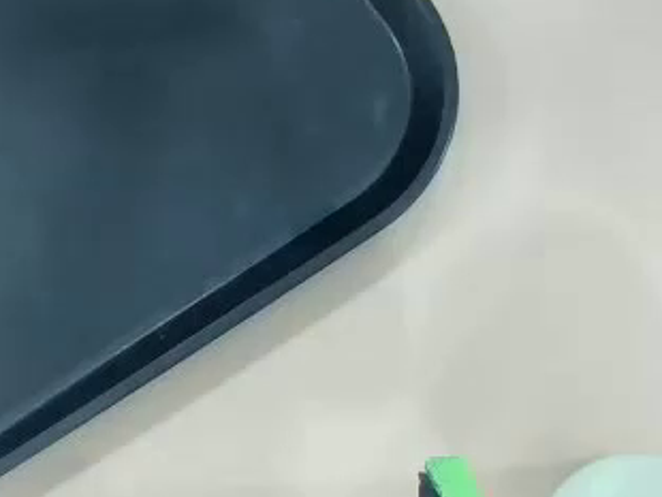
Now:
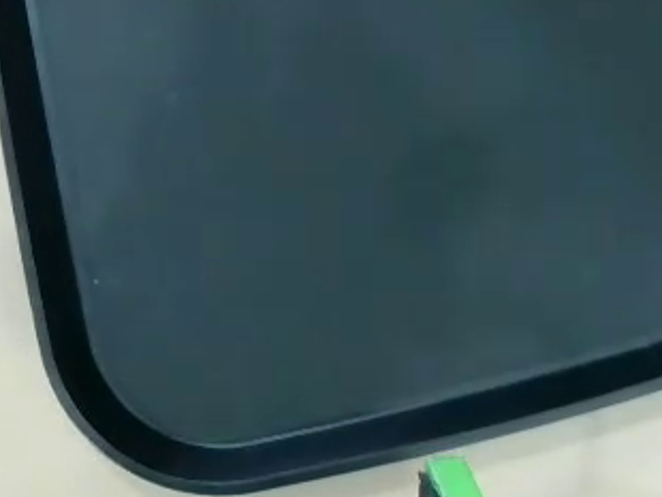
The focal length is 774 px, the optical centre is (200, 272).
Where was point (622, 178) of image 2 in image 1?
[54, 189]
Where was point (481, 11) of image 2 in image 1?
out of view
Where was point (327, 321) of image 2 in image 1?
out of view
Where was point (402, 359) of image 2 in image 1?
out of view
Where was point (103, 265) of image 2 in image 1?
out of view
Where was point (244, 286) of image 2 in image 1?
out of view
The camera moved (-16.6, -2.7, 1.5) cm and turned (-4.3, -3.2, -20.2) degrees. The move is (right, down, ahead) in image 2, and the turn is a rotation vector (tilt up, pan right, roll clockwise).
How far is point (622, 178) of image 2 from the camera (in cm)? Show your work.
Match in image 1: (54, 189)
Lens distortion: too large to triangulate
Depth ~ 24.1 cm
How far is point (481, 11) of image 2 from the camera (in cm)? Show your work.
Match in image 1: out of view, so can't triangulate
Depth ~ 25.3 cm
